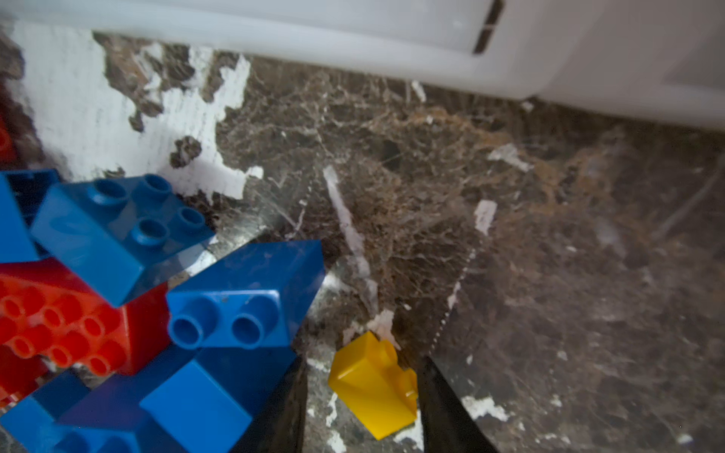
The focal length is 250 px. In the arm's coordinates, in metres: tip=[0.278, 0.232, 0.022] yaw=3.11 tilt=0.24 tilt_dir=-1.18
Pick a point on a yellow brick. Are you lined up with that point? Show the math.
Yellow brick: pixel (368, 381)
Spot straight below the gripper: (360, 372)
Gap right in the picture ≈ 0.003 m
Gap up in the picture ≈ -0.002 m
Picture right, in the arm's axes = (cos(yaw), sin(yaw)) = (cos(3.11), sin(3.11)) = (-1.000, 0.032)
Picture up, in the arm's axes = (-sin(yaw), cos(yaw)) = (-0.032, -1.000)
Move = gap right · picture right + gap up · picture up = 0.003 · (-1.000, 0.032) + (-0.002) · (-0.032, -1.000) = (-0.003, 0.002) m
Target = tip + move = (0.278, 0.232) + (-0.003, 0.002) = (0.275, 0.234) m
Distance to move = √((-0.003)² + 0.002²) = 0.004 m
Lined up (within 0.02 m)? 0.004 < 0.02, so yes
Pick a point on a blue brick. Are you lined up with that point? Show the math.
Blue brick: pixel (207, 403)
Spot straight below the gripper: (360, 372)
Gap right in the picture ≈ -0.048 m
Gap up in the picture ≈ -0.001 m
Picture right, in the arm's axes = (cos(yaw), sin(yaw)) = (cos(3.11), sin(3.11)) = (-1.000, 0.032)
Picture up, in the arm's axes = (-sin(yaw), cos(yaw)) = (-0.032, -1.000)
Move = gap right · picture right + gap up · picture up = -0.048 · (-1.000, 0.032) + (-0.001) · (-0.032, -1.000) = (0.048, -0.001) m
Target = tip + move = (0.278, 0.232) + (0.048, -0.001) = (0.326, 0.231) m
Distance to move = √(0.048² + (-0.001)²) = 0.048 m
Lined up (within 0.02 m)? 0.048 ≥ 0.02, so no
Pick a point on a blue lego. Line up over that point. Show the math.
Blue lego: pixel (117, 228)
Spot straight below the gripper: (360, 372)
Gap right in the picture ≈ -0.070 m
Gap up in the picture ≈ 0.053 m
Picture right, in the arm's axes = (cos(yaw), sin(yaw)) = (cos(3.11), sin(3.11)) = (-1.000, 0.032)
Picture up, in the arm's axes = (-sin(yaw), cos(yaw)) = (-0.032, -1.000)
Move = gap right · picture right + gap up · picture up = -0.070 · (-1.000, 0.032) + 0.053 · (-0.032, -1.000) = (0.068, -0.055) m
Target = tip + move = (0.278, 0.232) + (0.068, -0.055) = (0.346, 0.177) m
Distance to move = √(0.068² + (-0.055)²) = 0.087 m
Lined up to begin with (within 0.02 m)? 0.087 ≥ 0.02, so no
